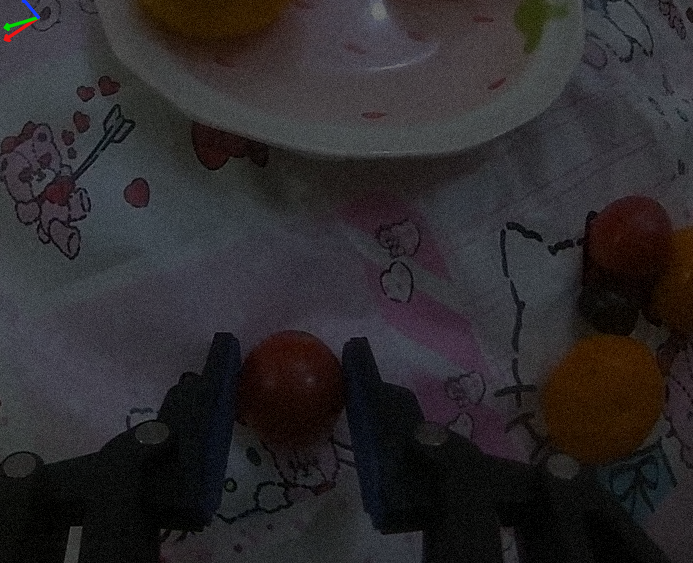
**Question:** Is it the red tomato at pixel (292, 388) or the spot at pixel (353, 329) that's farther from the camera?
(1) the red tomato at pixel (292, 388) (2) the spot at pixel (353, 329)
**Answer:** (2) the spot at pixel (353, 329)

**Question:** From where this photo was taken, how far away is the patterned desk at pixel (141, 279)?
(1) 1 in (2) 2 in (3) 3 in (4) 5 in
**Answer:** (4) 5 in

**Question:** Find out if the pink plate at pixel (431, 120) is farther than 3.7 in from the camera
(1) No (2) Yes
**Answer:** (2) Yes

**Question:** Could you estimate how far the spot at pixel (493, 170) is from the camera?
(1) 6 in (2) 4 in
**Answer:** (1) 6 in

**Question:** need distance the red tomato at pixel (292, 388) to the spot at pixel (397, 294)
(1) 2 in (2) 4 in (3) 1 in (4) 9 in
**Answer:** (1) 2 in

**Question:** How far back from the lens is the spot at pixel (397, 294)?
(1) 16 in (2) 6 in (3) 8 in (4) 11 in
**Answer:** (2) 6 in

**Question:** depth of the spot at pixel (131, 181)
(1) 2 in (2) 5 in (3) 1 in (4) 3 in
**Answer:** (2) 5 in

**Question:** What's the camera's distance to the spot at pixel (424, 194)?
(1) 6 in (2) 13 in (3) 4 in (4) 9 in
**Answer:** (1) 6 in

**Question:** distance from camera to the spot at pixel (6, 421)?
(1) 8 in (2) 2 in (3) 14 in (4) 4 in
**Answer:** (4) 4 in

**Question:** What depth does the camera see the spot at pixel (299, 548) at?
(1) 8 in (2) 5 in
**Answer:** (2) 5 in

